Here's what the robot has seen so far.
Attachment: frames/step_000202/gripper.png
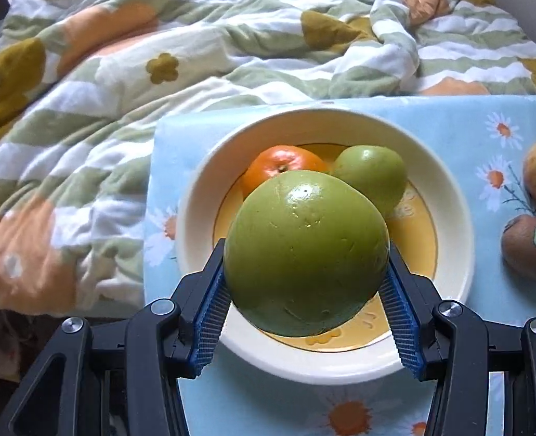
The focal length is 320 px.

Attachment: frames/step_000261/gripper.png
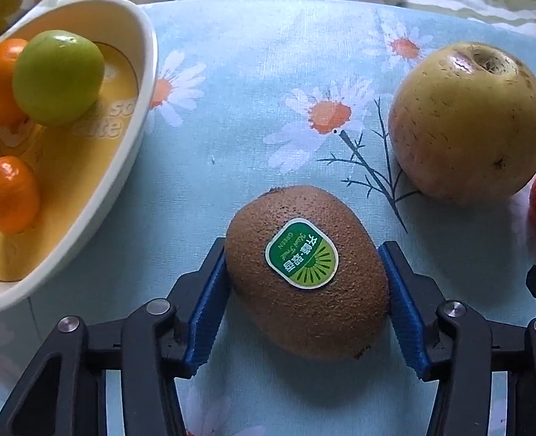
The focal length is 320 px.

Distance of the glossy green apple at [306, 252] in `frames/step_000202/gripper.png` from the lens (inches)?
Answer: Approx. 3.3 inches
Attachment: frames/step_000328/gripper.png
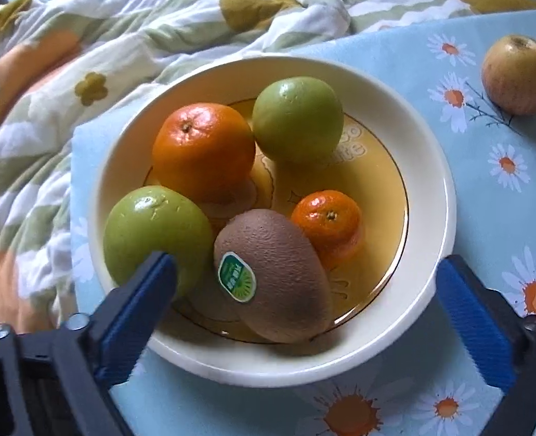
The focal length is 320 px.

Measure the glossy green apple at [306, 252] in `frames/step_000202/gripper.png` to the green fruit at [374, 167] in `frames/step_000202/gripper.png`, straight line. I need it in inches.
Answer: Approx. 5.1 inches
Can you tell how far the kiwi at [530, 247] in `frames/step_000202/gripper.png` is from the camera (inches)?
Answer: Approx. 7.1 inches
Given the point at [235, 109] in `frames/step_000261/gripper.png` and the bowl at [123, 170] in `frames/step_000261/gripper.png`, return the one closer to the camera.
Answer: The bowl at [123, 170] in `frames/step_000261/gripper.png`
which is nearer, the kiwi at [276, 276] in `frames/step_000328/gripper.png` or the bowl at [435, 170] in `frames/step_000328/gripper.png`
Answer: The kiwi
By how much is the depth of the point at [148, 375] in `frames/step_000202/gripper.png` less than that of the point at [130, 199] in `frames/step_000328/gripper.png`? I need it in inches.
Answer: 3.2 inches
